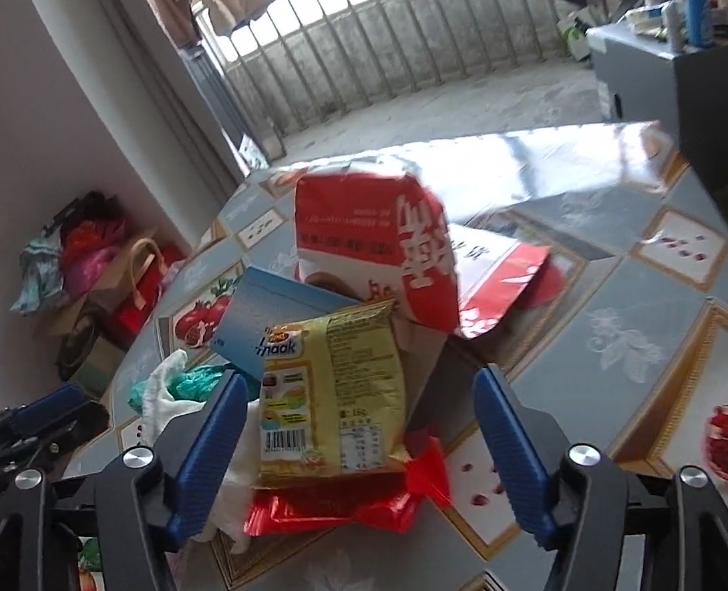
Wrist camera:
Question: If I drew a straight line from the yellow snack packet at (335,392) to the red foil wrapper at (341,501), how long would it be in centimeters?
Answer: The distance is about 5.9 cm.

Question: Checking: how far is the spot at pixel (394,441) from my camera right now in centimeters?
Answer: About 19.3 cm from the camera.

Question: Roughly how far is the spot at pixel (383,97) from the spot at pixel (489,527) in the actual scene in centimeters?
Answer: They're about 244.6 cm apart.

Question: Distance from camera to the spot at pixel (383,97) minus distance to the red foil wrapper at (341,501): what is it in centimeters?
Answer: 205.6 cm, approximately.

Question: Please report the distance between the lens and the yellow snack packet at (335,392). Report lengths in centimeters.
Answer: Estimated at 20.8 cm.

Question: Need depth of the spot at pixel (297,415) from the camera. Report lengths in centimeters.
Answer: The camera is 21.2 cm from the spot at pixel (297,415).

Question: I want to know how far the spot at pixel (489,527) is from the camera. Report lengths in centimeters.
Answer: Maybe 17.7 cm.

